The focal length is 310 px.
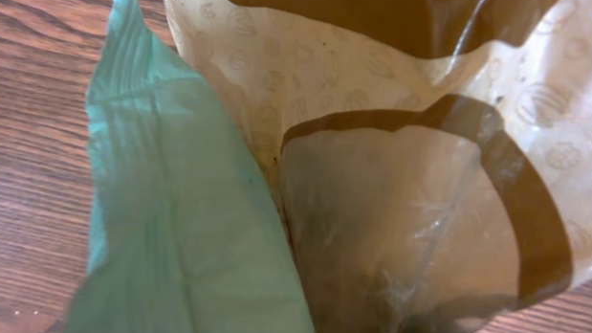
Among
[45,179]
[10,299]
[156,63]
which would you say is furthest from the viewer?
[10,299]

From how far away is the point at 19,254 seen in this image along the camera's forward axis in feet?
0.517

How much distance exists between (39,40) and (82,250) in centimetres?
9.8

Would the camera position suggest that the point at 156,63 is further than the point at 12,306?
No

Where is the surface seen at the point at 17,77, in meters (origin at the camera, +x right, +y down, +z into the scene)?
(-0.121, -0.038, 0.132)

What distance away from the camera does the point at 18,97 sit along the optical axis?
13.5 centimetres

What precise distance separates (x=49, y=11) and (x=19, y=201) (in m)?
0.091

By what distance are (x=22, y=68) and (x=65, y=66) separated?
0.020m

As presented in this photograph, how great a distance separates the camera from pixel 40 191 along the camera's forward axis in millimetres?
147

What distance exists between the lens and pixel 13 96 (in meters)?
0.135

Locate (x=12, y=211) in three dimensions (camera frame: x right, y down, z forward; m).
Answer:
(-0.140, 0.022, 0.151)

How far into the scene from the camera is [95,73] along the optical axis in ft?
0.419

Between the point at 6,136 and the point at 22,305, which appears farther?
the point at 22,305

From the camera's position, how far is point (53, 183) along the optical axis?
14.5 centimetres

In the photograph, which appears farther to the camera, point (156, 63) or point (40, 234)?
point (40, 234)

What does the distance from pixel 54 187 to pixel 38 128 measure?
28 mm

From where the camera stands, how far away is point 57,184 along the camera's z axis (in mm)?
145

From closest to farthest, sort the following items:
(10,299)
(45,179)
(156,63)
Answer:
(156,63), (45,179), (10,299)

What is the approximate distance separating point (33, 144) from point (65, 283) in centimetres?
7.4

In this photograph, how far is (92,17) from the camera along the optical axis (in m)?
0.124

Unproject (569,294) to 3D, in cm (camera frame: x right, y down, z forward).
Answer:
(12.5, 5.8, 14.2)

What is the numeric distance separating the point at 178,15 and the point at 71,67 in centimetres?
5.3

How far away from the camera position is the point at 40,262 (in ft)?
0.519
